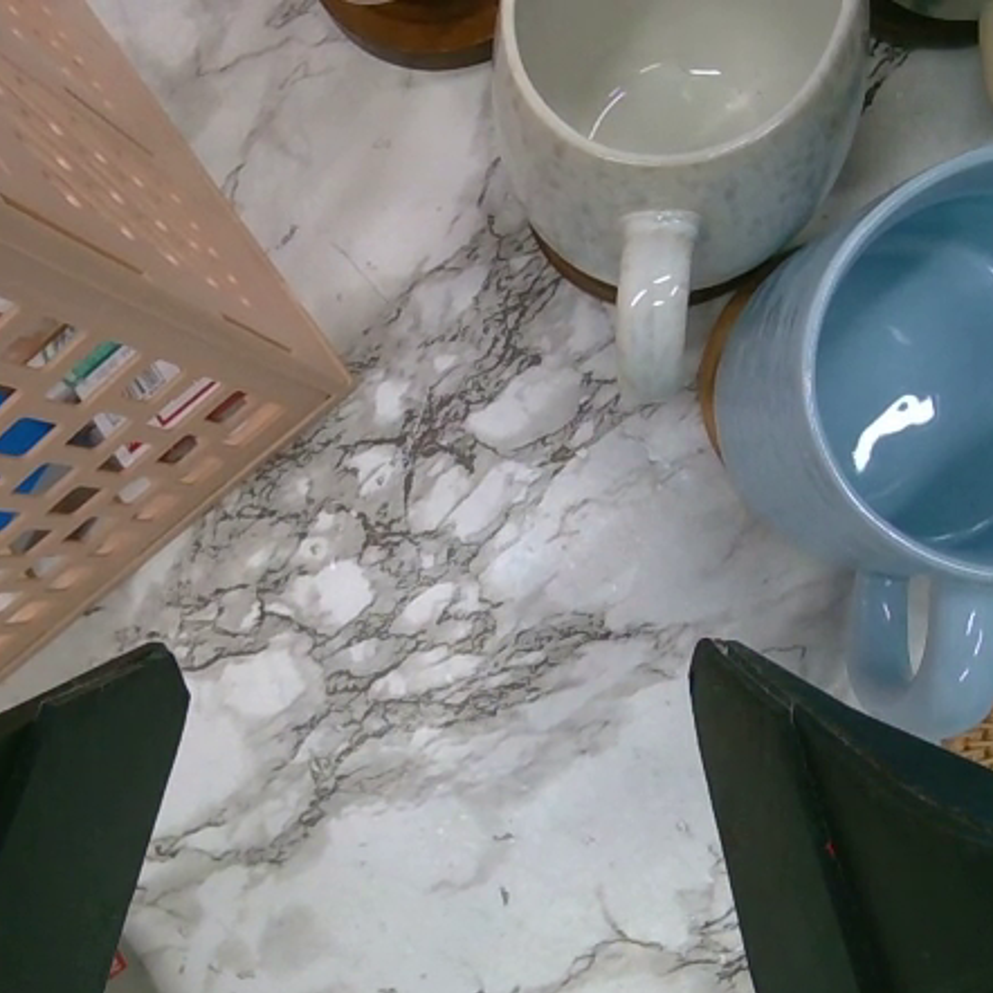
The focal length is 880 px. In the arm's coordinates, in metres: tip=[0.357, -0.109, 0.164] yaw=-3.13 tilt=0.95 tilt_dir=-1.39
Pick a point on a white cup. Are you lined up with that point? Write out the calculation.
White cup: pixel (632, 117)
Where the gripper would land if lowered straight down: (557, 632)
Offset right in the picture ≈ 0.029 m
Offset up in the picture ≈ 0.160 m
Picture right, in the arm's axes = (cos(yaw), sin(yaw)) = (cos(-3.13), sin(-3.13)) = (-1.000, -0.012)
Picture up, in the arm's axes = (-sin(yaw), cos(yaw)) = (0.012, -1.000)
Move = offset right * picture right + offset up * picture up = 0.029 * (-1.000, -0.012) + 0.160 * (0.012, -1.000) = (-0.027, -0.160) m
Goal = tip + move = (0.357, -0.109) + (-0.027, -0.160) = (0.330, -0.269) m
Length of the move = sqrt((-0.027)^2 + (-0.160)^2) = 0.162 m
Lined up (within 0.02 m)? 0.162 >= 0.02, so no
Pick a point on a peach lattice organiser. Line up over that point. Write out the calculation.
Peach lattice organiser: pixel (28, 347)
Where the gripper would land if lowered straight down: (557, 632)
Offset right in the picture ≈ -0.099 m
Offset up in the picture ≈ 0.067 m
Picture right, in the arm's axes = (cos(yaw), sin(yaw)) = (cos(-3.13), sin(-3.13)) = (-1.000, -0.012)
Picture up, in the arm's axes = (-sin(yaw), cos(yaw)) = (0.012, -1.000)
Move = offset right * picture right + offset up * picture up = -0.099 * (-1.000, -0.012) + 0.067 * (0.012, -1.000) = (0.100, -0.066) m
Goal = tip + move = (0.357, -0.109) + (0.100, -0.066) = (0.457, -0.175) m
Length of the move = sqrt(0.100^2 + (-0.066)^2) = 0.120 m
Lined up already (within 0.02 m)? 0.120 >= 0.02, so no
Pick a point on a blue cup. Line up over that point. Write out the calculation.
Blue cup: pixel (951, 392)
Where the gripper would land if lowered straight down: (557, 632)
Offset right in the picture ≈ 0.119 m
Offset up in the picture ≈ 0.071 m
Picture right, in the arm's axes = (cos(yaw), sin(yaw)) = (cos(-3.13), sin(-3.13)) = (-1.000, -0.012)
Picture up, in the arm's axes = (-sin(yaw), cos(yaw)) = (0.012, -1.000)
Move = offset right * picture right + offset up * picture up = 0.119 * (-1.000, -0.012) + 0.071 * (0.012, -1.000) = (-0.118, -0.072) m
Goal = tip + move = (0.357, -0.109) + (-0.118, -0.072) = (0.239, -0.181) m
Length of the move = sqrt((-0.118)^2 + (-0.072)^2) = 0.138 m
Lined up already (within 0.02 m)? 0.138 >= 0.02, so no
